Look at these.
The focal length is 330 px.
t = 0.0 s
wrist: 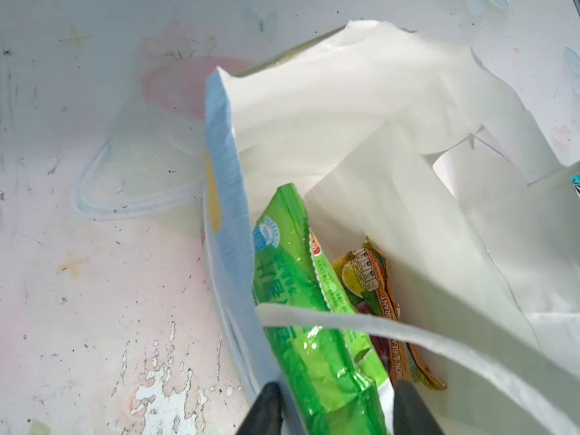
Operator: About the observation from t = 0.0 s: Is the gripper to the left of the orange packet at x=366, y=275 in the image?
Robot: Yes
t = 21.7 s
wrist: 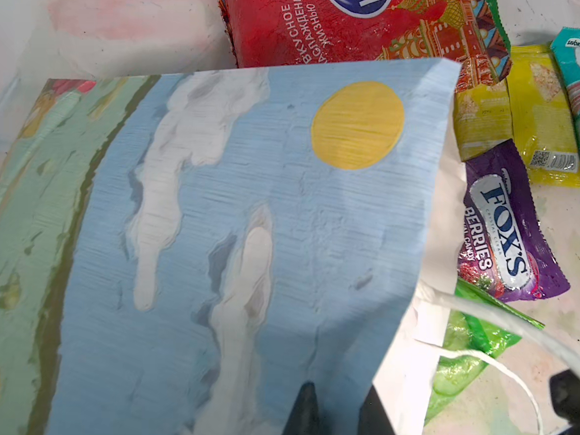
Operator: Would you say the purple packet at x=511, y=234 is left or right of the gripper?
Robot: Right
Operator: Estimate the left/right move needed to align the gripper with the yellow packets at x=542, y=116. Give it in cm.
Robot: Right 20.2 cm
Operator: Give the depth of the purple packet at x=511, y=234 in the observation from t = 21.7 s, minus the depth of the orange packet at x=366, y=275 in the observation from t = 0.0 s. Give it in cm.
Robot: -5.2 cm
